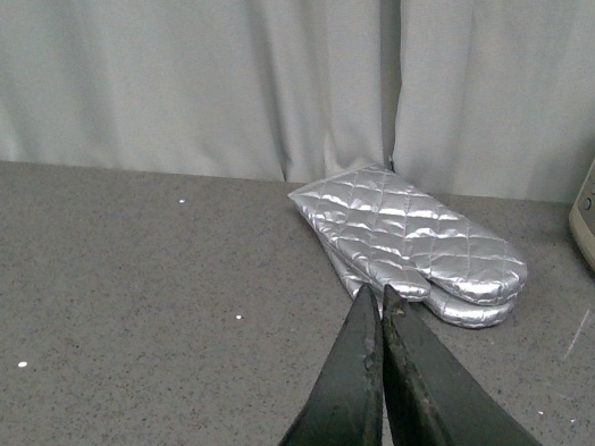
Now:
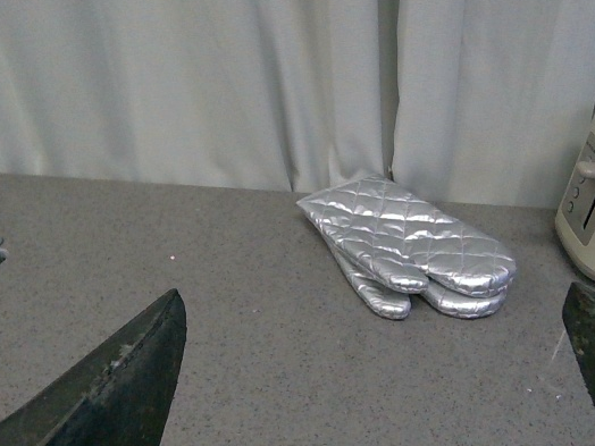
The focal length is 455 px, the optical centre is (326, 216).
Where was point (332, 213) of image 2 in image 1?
[326, 208]
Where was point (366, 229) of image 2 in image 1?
[363, 226]
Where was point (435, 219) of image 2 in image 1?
[439, 215]
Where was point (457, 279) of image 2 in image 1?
[462, 286]
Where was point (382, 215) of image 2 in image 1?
[380, 209]
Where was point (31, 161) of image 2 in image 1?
[4, 147]
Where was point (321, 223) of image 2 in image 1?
[314, 218]
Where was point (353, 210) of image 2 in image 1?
[350, 204]
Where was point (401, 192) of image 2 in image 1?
[402, 184]
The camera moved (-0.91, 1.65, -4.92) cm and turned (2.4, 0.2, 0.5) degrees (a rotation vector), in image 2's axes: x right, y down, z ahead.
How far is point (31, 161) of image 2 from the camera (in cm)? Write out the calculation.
Same point in image 1: (4, 147)
Lens distortion: small
Corrected for the turn = (4, 147) rotated by (-2.4, -0.2, -0.5) degrees = (3, 169)
Parallax in x = 3 − 31 = -28 px
Pixels from centre = 3 − 326 = -323 px
Depth = (focal length × move right − pixels from centre × move ahead) ÷ parallax = (455 × (-0.91) − (-323) × (-4.92)) ÷ (-28) = (-414.05 − 1589.16) ÷ (-28) = -2003.21 ÷ (-28) = 71.5 cm
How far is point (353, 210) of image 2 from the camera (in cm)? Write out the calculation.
Same point in image 1: (350, 204)
Lens distortion: small
Corrected for the turn = (350, 204) rotated by (-2.4, -0.2, -0.5) degrees = (348, 223)
Parallax in y = 223 − 210 = 13 px
Pixels from centre = 223 − 216 = 7 px
Depth = (focal length × move down − pixels from centre × move ahead) ÷ parallax = (455 × 1.65 − 7 × (-4.92)) ÷ 13 = (750.75 − (-34.44)) ÷ 13 = 785.19 ÷ 13 = 60.4 cm
